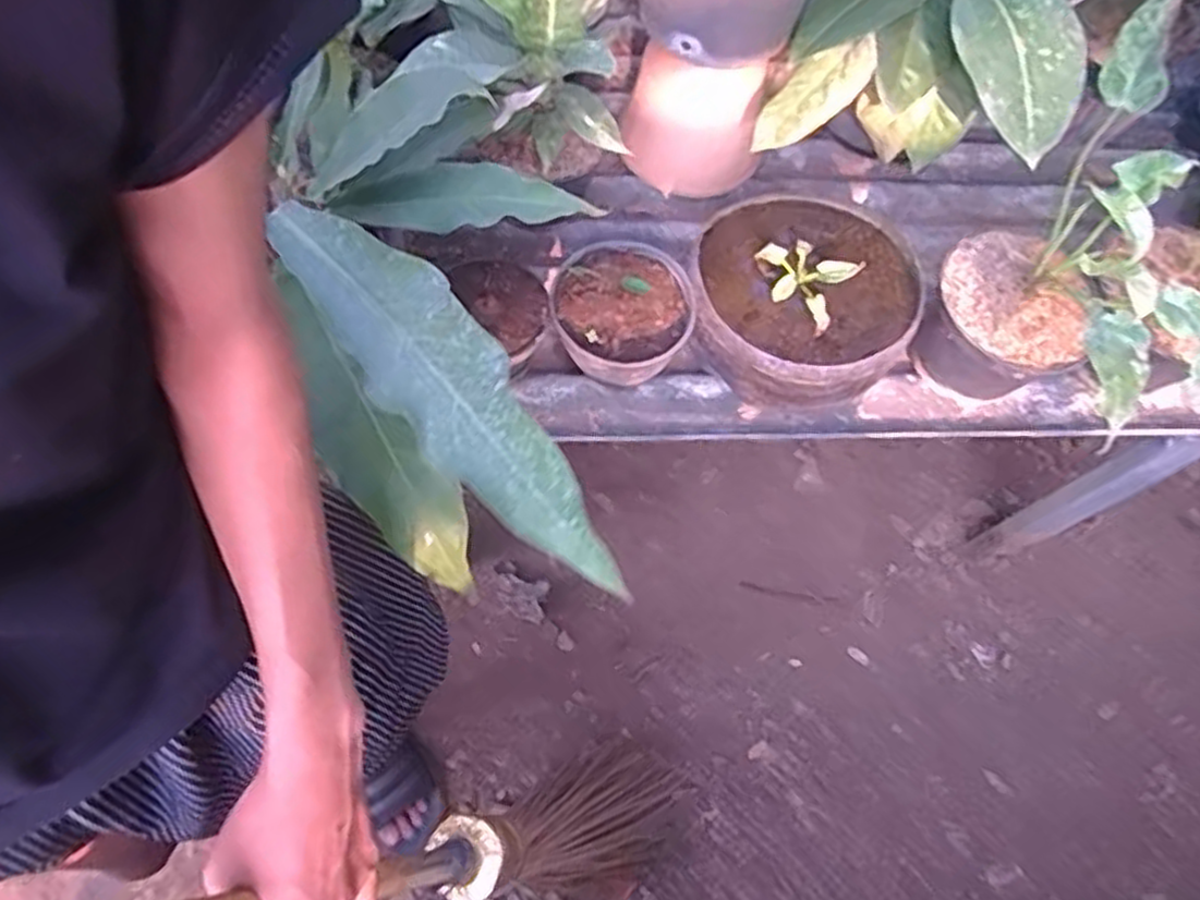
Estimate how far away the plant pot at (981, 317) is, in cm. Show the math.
Edge pixels: (909, 348), (1084, 348)
Actual size ≈ 19.0 cm
Size in pixels = 1084 - 909 = 175 px
Focal length ≈ 810 px
Distance from the camera = focal length · actual size / size in pixels = 810 · 19.0 / 175 = 87.9 cm
